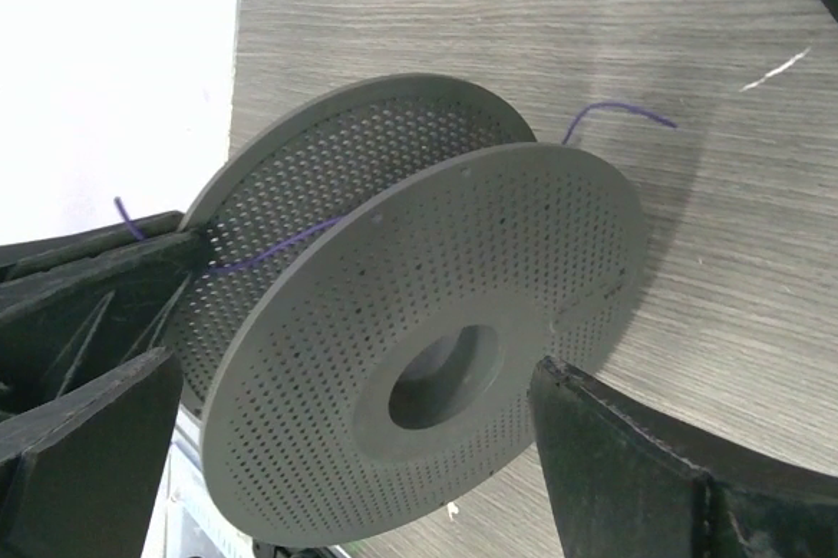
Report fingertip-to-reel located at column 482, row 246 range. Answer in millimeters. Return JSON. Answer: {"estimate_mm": 75}
